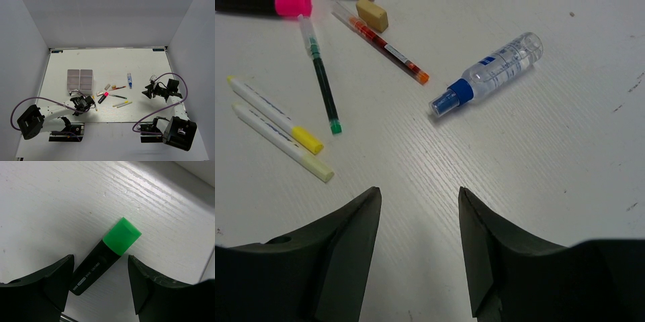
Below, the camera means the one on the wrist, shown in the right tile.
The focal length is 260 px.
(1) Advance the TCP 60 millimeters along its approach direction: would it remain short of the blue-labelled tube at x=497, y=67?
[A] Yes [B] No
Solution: [A]
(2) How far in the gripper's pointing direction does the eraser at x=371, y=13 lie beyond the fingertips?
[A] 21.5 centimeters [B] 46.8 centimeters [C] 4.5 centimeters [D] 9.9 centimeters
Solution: [A]
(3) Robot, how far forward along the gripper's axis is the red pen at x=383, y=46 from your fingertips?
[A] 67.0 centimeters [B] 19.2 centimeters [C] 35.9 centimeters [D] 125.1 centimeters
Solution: [B]
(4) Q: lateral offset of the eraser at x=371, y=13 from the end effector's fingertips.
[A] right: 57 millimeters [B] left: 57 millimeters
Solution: [B]
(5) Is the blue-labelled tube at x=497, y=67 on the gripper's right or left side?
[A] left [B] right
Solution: [B]
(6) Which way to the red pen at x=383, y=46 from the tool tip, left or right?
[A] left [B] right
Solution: [A]
